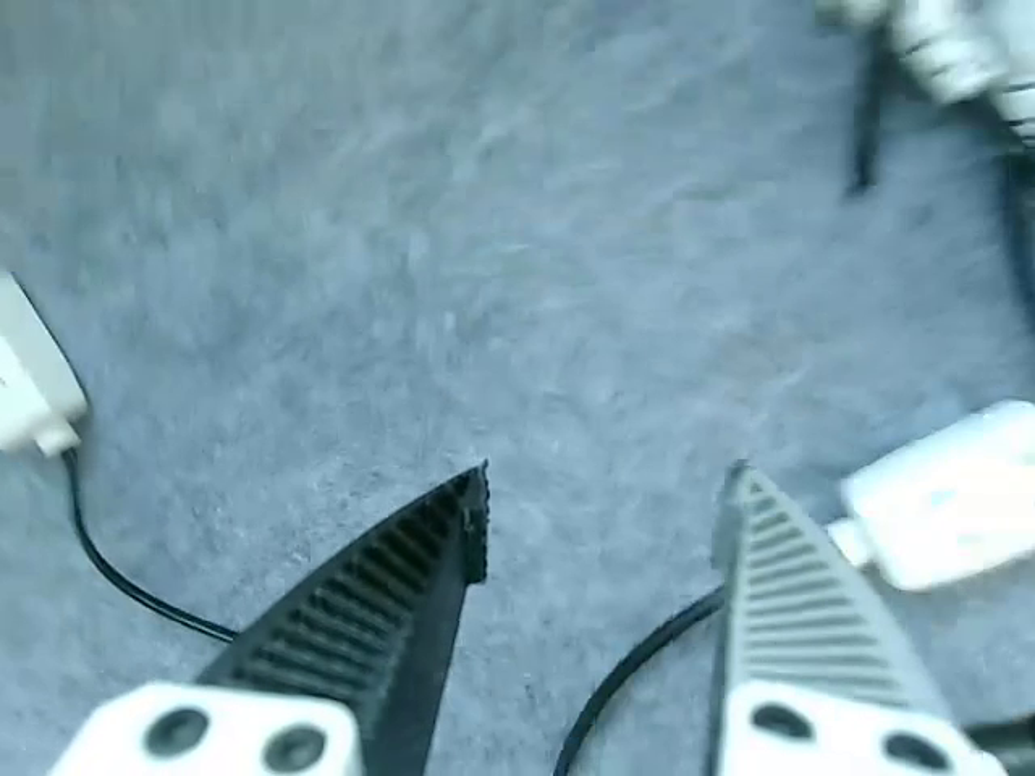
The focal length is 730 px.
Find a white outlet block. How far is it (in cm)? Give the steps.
Position in the image: (953, 493)
Endpoints: (918, 441), (976, 572)
Size in pixels = sqrt((976 - 918)^2 + (572 - 441)^2) = 143 px
True size: about 3.3 cm
Distance = focal length * true size / size in pixels = 730 * 3.3 / 143 = 16.8 cm
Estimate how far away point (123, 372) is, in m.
0.24
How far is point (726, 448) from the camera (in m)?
0.20
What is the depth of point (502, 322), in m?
0.20
